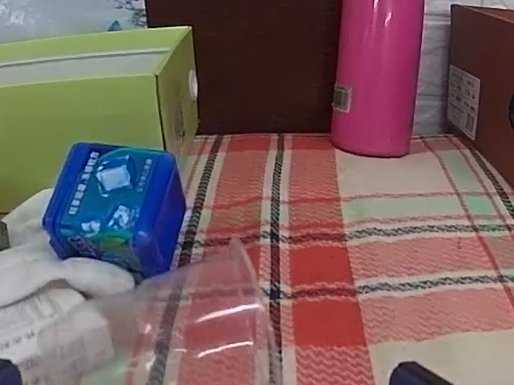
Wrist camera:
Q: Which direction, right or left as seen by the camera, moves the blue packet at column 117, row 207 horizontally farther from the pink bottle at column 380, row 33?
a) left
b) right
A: a)
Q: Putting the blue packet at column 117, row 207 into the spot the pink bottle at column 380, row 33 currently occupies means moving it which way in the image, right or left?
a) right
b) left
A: a)
